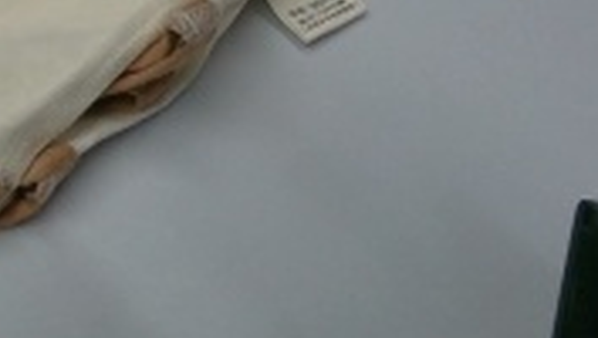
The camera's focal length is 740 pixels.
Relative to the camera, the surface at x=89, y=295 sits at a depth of 15 cm.
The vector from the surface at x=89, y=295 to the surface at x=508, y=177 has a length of 9 cm.
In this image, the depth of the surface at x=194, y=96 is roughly 18 cm.
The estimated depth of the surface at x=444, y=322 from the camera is 15 cm.
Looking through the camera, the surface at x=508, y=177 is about 17 cm away.
